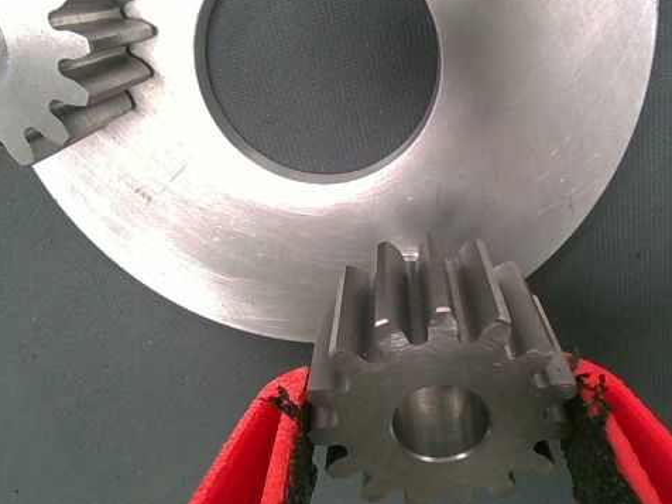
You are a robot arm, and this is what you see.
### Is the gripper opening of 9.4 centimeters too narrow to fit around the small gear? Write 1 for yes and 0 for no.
0

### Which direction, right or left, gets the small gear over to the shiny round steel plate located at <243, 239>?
left

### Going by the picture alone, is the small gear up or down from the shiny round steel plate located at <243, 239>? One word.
down

